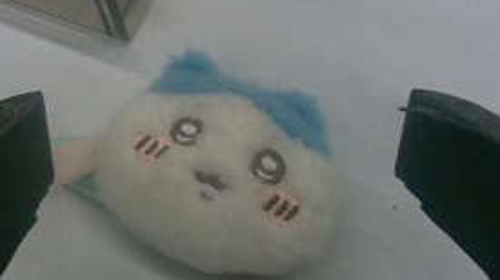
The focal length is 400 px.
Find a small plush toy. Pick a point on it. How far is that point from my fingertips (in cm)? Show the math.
Where the fingertips would meet: pixel (226, 141), depth ≈ 11.2 cm
Small plush toy: pixel (220, 173), depth ≈ 8.8 cm
Ahead = object depth - fingertip depth = 8.8 - 11.2 = -2.4 cm
Right of the fingertips ≈ -0.3 cm
Down from the fingertips ≈ 0.5 cm
Total distance = √(ahead² + right² + down²) = √((-2.4)² + (-0.3)² + 0.5²) = 2.5 cm
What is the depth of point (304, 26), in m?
0.144
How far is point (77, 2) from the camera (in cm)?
12.4
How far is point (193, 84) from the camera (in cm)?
10.3
